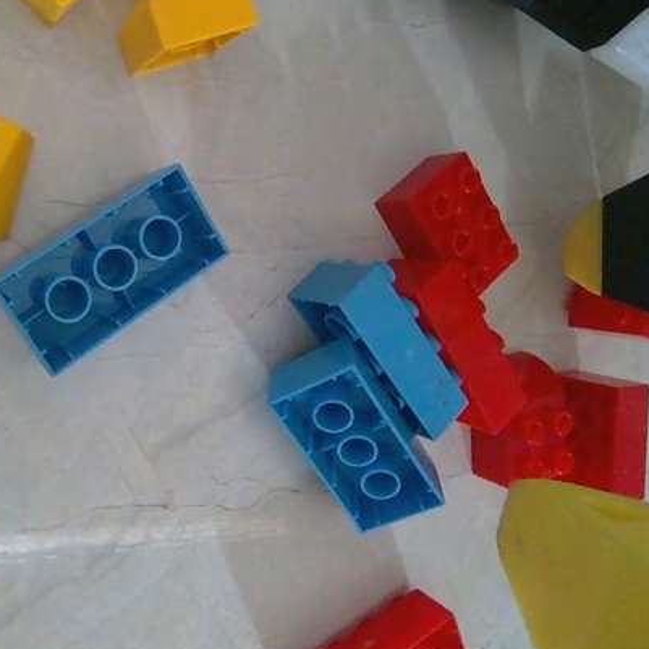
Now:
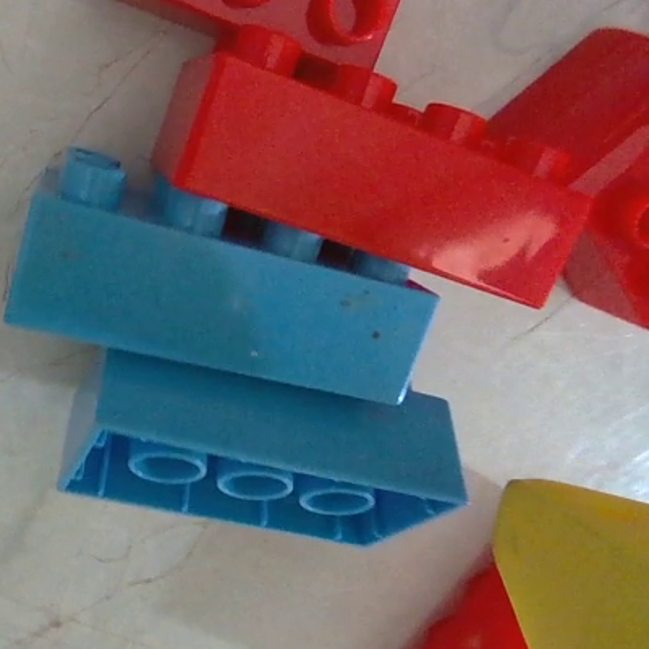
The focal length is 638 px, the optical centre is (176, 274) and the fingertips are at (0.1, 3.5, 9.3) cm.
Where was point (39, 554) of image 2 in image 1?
[188, 453]
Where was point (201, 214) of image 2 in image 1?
[413, 311]
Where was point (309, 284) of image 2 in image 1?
[434, 364]
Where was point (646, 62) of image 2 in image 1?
[541, 372]
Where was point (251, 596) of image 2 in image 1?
[266, 554]
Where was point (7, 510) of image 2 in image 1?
[194, 415]
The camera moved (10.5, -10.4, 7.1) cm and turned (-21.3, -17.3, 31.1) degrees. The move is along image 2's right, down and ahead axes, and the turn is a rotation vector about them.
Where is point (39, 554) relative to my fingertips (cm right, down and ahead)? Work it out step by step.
Same point in image 1: (188, 453)
Lens distortion: small
With the camera's turn undone = (188, 453) rotated by (21.3, 17.3, -31.1) degrees = (409, 138)
Shift in y = 138 − 554 = -416 px
Pixels from centre = 138 − 274 = -136 px
Depth = (focal length × move down − pixels from centre × move ahead) ÷ shift = (638 × (-10.4) − (-136) × 7.1) ÷ (-416) = (-6635.2 − (-965.6)) ÷ (-416) = -5669.6 ÷ (-416) = 13.6 cm
Right of the camera = (x − centre x) × depth ÷ focal length = (39 − 176) × 13.6 ÷ 638 = -2.9 cm
Down from the camera = (y − centre y) × depth ÷ focal length = (554 − 274) × 13.6 ÷ 638 = 6.0 cm
From the fingertips = (right, down, depth) − fingertips = (-2.9, 6.0, 13.6) − (0.1, 3.5, 9.3) = (-3.0, 2.5, 4.3) cm
Is that point where the fingertips would close? no
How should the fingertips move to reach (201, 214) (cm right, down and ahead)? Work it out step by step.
Same point in image 1: (413, 311)
Lens distortion: small
With the camera's turn undone = (413, 311) rotated by (21.3, 17.3, -31.1) degrees = (604, -173)
Shift in x = 604 − 201 = 403 px
Pixels from centre = 604 − 176 = 428 px
Depth = (focal length × move right − pixels from centre × move ahead) ÷ shift = (638 × 10.5 − 428 × 7.1) ÷ 403 = (6699 − 3038.8) ÷ 403 = 3660.2 ÷ 403 = 9.1 cm
Right of the camera = (x − centre x) × depth ÷ focal length = (201 − 176) × 9.1 ÷ 638 = 0.4 cm
Down from the camera = (y − centre y) × depth ÷ focal length = (214 − 274) × 9.1 ÷ 638 = -0.9 cm
From the fingertips = (right, down, depth) − fingertips = (0.4, -0.9, 9.1) − (0.1, 3.5, 9.3) = (0.3, -4.4, -0.2) cm
Is that point where the fingertips would close? no
